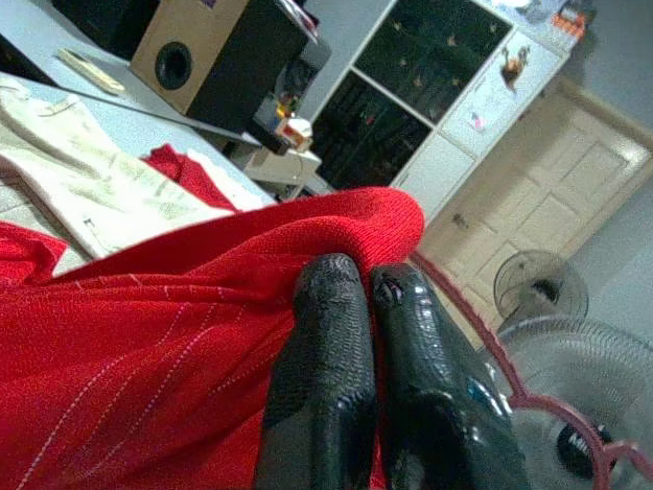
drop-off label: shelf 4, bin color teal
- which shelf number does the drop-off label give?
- the label says shelf 4.
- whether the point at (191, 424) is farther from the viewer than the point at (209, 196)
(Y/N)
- N
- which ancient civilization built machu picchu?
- the inca
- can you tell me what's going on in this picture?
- a gripper with two black fingers is at the edge of a red cloth in a room with more clothes lying on a surface, a speaker, a cabinet and fans.
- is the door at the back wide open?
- no, it's shut
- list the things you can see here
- red cloth, cream cloth, black gripper fingers, speaker, fans, cabinet, door
